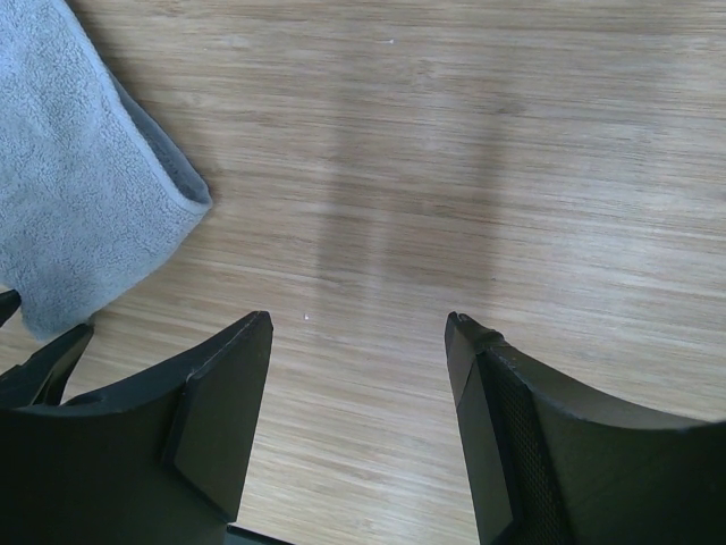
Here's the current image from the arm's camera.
The light grey towel located at column 102, row 198 sits 134 millimetres from the gripper's fingertips.
